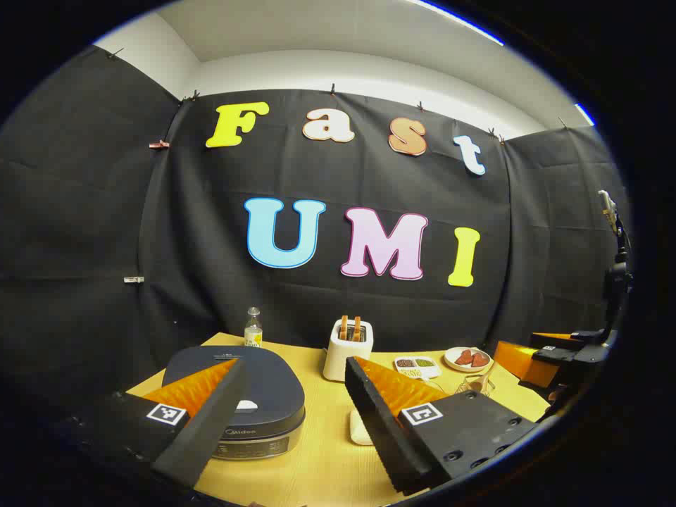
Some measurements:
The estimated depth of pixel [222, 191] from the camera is 865 mm.
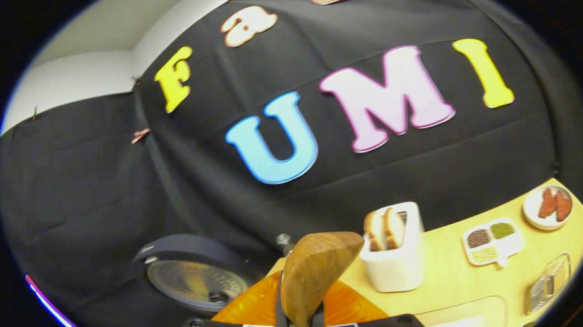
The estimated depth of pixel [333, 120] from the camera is 627 mm.
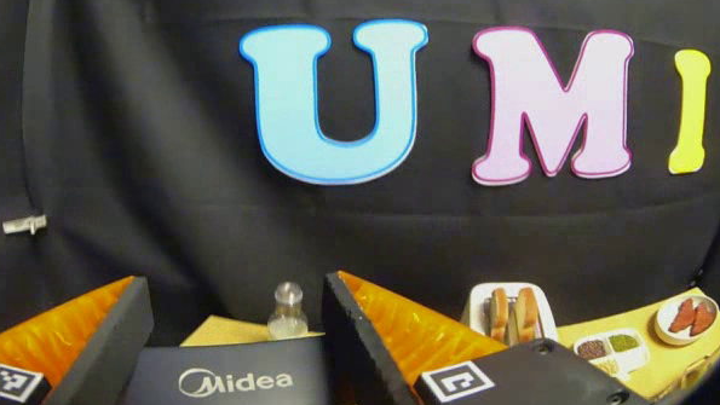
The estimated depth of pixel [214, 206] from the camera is 688 mm.
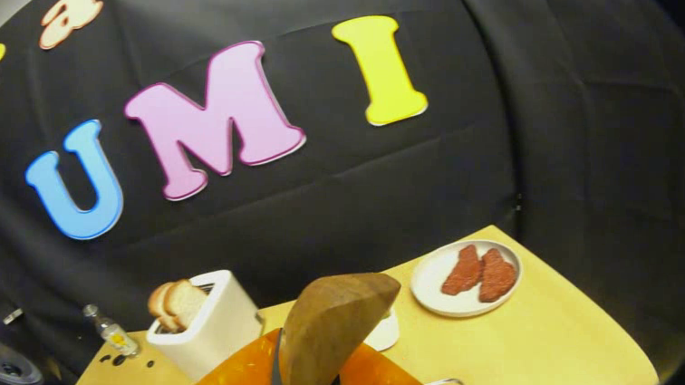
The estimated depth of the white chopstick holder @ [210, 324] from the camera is 371 mm.
